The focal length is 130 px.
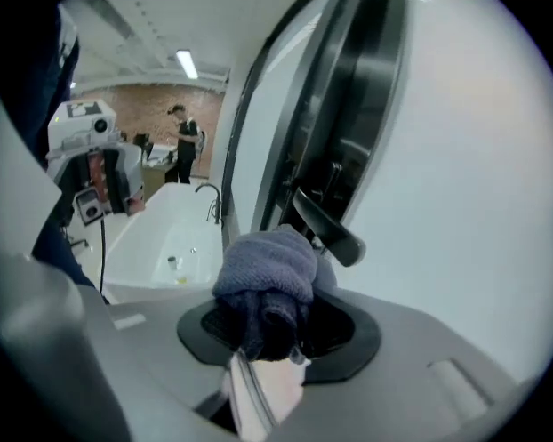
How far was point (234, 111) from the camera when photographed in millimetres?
1966

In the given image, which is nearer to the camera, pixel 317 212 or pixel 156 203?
pixel 317 212

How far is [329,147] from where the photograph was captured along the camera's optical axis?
174 millimetres

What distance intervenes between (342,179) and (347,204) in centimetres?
3.5

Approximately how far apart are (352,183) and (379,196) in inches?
1.39

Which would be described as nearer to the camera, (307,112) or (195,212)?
(307,112)

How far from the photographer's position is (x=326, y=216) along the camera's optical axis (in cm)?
11.6

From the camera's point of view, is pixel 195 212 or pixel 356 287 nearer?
pixel 356 287

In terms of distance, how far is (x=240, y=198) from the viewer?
3.469ft

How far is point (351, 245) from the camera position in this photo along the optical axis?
0.089 metres

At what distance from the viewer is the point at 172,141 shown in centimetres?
269.0

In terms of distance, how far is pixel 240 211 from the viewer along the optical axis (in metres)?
1.016

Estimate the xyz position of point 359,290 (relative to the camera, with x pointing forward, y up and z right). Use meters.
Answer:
(0.139, -0.086, 0.101)

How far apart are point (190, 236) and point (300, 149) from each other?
1.643m

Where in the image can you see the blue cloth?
(267, 269)

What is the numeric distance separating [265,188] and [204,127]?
3.996m

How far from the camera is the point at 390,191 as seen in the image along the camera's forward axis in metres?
0.113

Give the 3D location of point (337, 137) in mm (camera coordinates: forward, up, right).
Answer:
(160, 118, 86)
